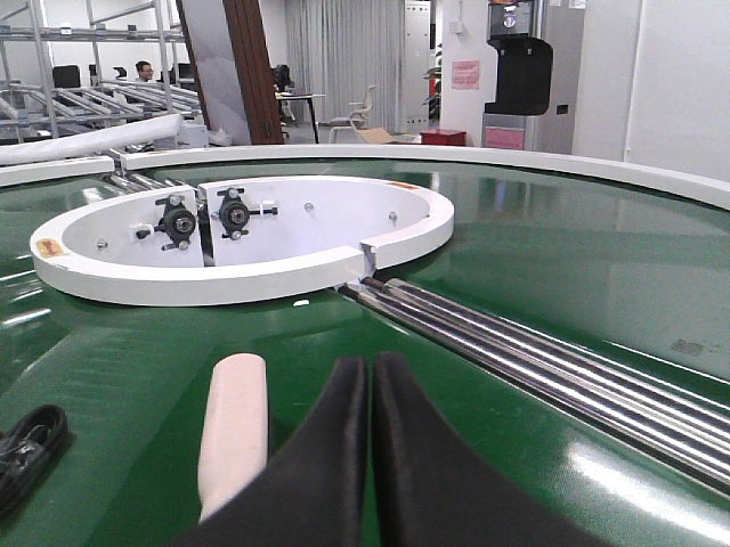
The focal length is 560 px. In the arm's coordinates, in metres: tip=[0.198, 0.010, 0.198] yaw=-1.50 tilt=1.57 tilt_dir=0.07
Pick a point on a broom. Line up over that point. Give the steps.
Broom: at (234, 433)
Spot straight below the gripper: below the picture
Gap right in the picture: about -0.074 m
Gap up in the picture: about 0.167 m
Picture right, in the arm's axes = (cos(yaw), sin(yaw)) = (cos(-1.50), sin(-1.50)) = (0.071, -0.997)
Picture up, in the arm's axes = (-sin(yaw), cos(yaw)) = (0.997, 0.071)
Move = gap right * picture right + gap up * picture up = -0.074 * (0.071, -0.997) + 0.167 * (0.997, 0.071) = (0.161, 0.086) m
Goal = tip + move = (0.198, 0.010) + (0.161, 0.086) = (0.359, 0.096) m
Length of the move = sqrt(0.161^2 + 0.086^2) = 0.183 m
Lined up before moving (within 0.02 m)? 0.183 >= 0.02, so no
